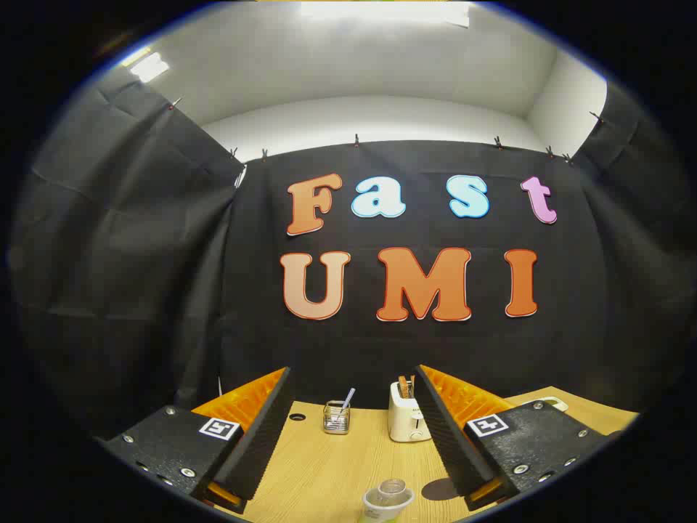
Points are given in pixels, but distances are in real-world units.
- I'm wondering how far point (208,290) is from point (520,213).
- About 128.2 cm
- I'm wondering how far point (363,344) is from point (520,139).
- About 260.6 cm
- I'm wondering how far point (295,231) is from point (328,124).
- About 159.7 cm
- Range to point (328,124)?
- About 183.6 cm
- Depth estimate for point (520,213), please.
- About 76.1 cm
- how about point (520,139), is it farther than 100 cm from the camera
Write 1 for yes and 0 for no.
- 1
